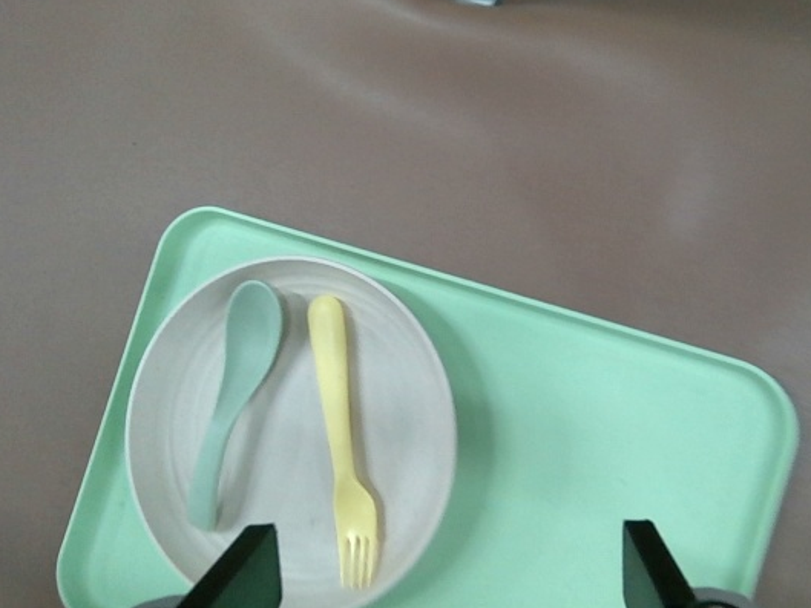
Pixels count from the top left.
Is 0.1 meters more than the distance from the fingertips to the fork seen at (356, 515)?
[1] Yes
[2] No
2

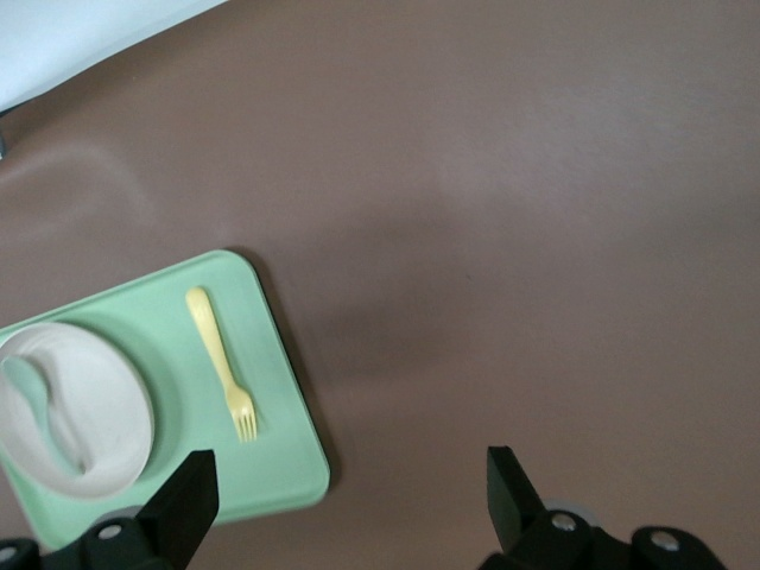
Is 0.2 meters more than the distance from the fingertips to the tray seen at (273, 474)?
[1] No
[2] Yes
1

